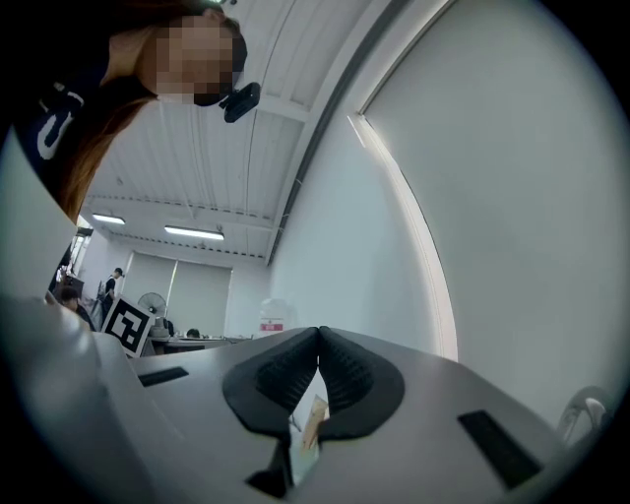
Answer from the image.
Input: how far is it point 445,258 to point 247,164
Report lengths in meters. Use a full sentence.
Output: distance from point 445,258 to point 247,164 is roughly 2.40 m
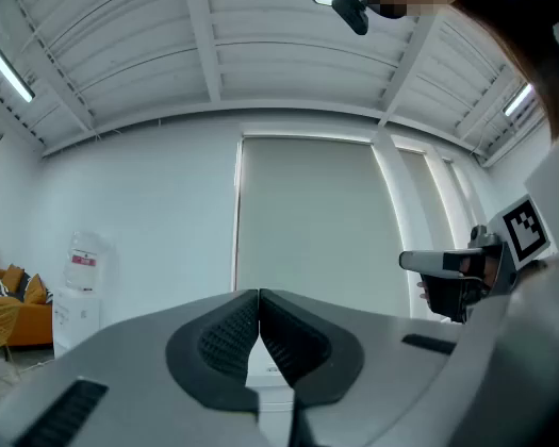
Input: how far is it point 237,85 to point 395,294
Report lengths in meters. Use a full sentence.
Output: distance from point 237,85 to point 395,294 is roughly 2.75 m
